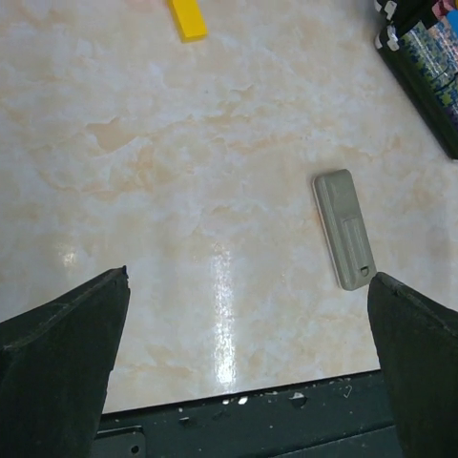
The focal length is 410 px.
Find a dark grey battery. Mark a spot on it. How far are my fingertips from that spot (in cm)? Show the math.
Where the fingertips would meet: at (244, 282), depth ≈ 14.9 cm
Dark grey battery: at (334, 190), depth ≈ 46.0 cm
Forward = object depth − fingertip depth = 46.0 − 14.9 = 31.1 cm
Right of the fingertips ≈ 10.0 cm
Down from the fingertips ≈ -6.2 cm
Distance = √(forward² + right² + down²) = √(31.1² + 10.0² + (-6.2)²) = 33.3 cm
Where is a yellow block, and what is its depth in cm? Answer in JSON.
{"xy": [188, 18], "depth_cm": 39.9}
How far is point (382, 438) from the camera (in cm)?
46.7
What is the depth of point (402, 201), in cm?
51.8
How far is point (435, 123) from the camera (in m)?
0.54
